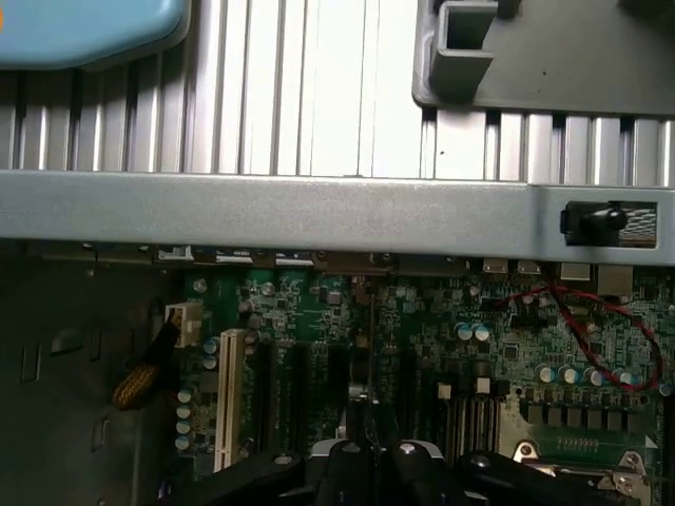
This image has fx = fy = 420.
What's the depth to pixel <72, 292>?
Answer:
169 mm
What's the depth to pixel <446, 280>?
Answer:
239 mm
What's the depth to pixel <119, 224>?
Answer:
96 mm
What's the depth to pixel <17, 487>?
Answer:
147 mm
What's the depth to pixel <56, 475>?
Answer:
165 mm
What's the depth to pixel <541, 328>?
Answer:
232 mm
